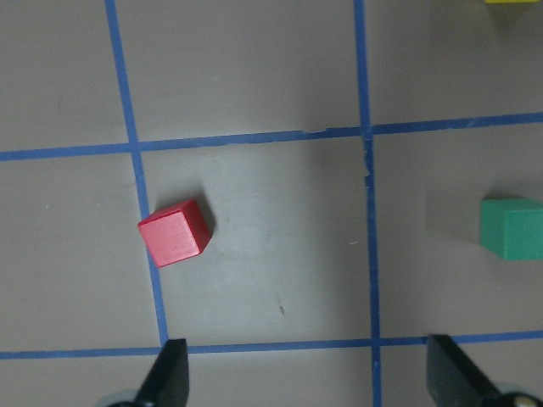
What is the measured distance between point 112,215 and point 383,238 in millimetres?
293

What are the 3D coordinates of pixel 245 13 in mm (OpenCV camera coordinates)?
(-27, -184, 377)

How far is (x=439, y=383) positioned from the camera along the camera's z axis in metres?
0.13

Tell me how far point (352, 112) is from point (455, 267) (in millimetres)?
200

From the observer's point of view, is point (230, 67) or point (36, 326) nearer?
point (230, 67)

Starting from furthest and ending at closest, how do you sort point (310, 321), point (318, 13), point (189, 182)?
point (310, 321) → point (189, 182) → point (318, 13)

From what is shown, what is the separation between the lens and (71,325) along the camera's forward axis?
0.45 metres

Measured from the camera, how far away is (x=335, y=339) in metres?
0.45

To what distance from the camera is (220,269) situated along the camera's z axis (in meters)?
0.43

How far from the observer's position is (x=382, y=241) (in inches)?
16.53

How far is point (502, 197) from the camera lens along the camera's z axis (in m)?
0.41

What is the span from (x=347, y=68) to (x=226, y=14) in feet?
0.42

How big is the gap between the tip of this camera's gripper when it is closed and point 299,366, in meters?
0.32

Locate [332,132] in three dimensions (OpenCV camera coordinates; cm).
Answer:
(5.9, -7.3, 39.7)

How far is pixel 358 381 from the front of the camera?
45.7 cm

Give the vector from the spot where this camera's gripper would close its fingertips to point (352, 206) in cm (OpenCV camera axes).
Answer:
(7.0, -5.6, 25.3)

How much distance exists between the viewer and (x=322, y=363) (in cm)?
45.4

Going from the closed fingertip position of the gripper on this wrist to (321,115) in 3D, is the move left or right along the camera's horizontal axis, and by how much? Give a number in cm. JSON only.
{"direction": "right", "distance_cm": 3.6}

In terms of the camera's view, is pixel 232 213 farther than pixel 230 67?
Yes

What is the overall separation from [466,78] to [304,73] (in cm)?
15.7

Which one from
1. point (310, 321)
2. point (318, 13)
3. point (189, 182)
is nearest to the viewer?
point (318, 13)

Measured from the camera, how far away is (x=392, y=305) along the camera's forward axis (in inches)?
17.13

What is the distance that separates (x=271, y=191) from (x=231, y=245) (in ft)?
0.24

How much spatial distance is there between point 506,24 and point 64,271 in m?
0.52

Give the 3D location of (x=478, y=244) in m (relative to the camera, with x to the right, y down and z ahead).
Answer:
(0.217, 0.042, 0.417)

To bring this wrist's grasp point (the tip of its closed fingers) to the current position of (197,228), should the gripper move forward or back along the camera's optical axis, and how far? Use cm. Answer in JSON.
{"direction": "forward", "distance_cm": 23.0}

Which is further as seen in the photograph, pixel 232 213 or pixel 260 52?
pixel 232 213
